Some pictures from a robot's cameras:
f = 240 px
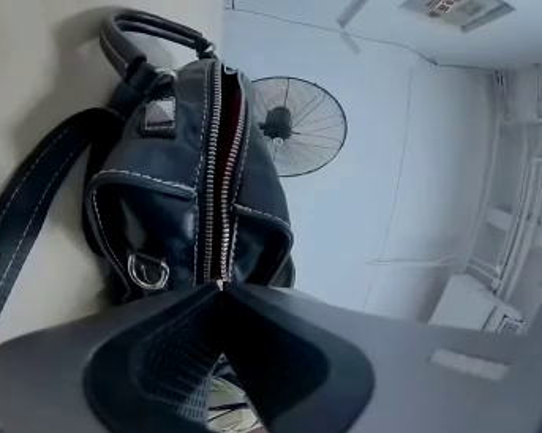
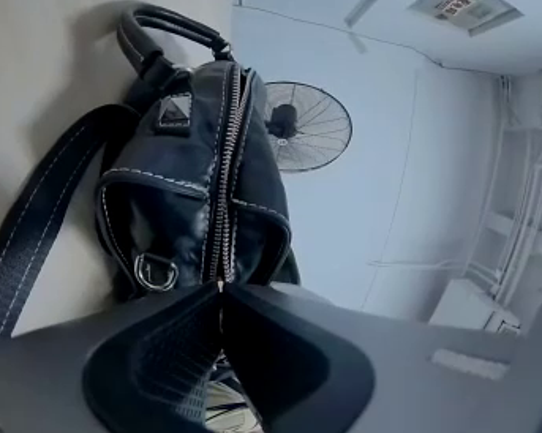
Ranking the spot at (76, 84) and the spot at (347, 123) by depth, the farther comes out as the spot at (347, 123).
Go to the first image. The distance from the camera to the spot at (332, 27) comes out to 1.32 m.
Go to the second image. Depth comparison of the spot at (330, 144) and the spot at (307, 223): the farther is the spot at (307, 223).
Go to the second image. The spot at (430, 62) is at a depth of 1.50 m.
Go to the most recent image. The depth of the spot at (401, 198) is 1.86 m.
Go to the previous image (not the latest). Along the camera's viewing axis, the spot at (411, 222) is 1.96 m out.
